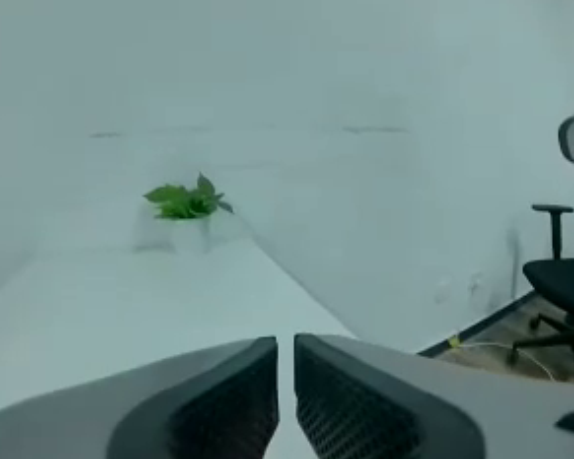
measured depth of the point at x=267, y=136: 822 mm.
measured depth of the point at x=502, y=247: 1432 mm.
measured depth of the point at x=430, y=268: 1218 mm.
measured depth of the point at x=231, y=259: 691 mm.
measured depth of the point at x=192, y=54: 689 mm.
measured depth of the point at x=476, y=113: 1143 mm.
